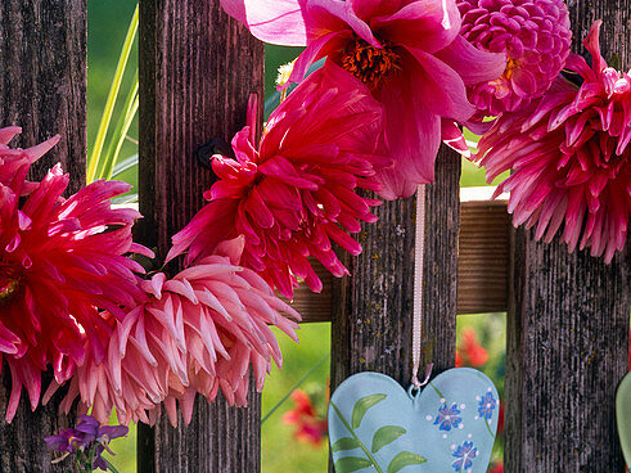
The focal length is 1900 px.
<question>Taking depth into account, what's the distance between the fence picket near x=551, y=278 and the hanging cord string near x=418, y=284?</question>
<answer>Roughly 2.6 inches.</answer>
